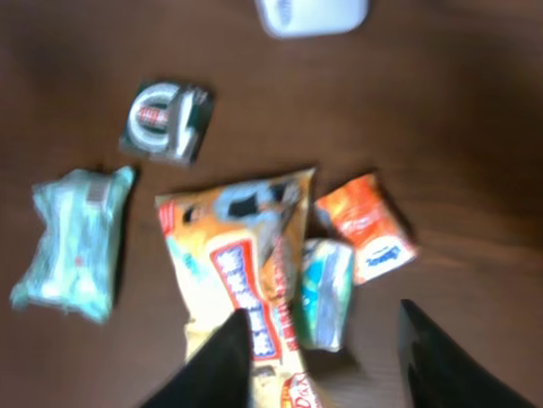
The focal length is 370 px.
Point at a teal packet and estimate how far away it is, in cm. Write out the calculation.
Location: (67, 281)
Edge pixels: (60, 307), (84, 170)
Span in the image = √((84 - 60)² + (307 - 170)²) = 139 px
Physical span ≈ 11.4 cm
Distance from the camera = focal length · physical span / span in the image = 370 · 11.4 / 139 = 30.3 cm
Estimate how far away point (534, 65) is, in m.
0.32
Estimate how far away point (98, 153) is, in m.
0.34
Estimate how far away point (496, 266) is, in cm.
29.0
